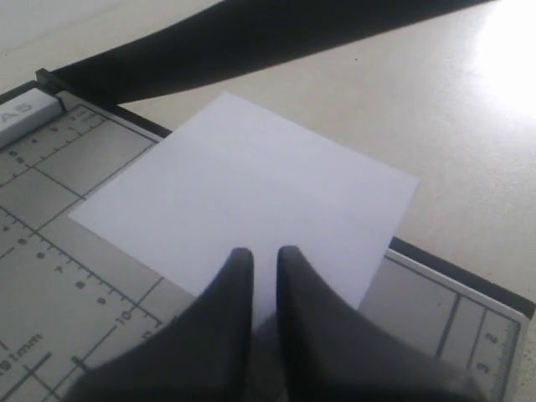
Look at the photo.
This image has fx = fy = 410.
paper (x, y) = <252, 185>
camera depth of the raised blade at <252, 43> (metres) = 0.13
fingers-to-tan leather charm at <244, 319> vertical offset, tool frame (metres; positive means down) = Tan leather charm not found.
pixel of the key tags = No key tags visible.
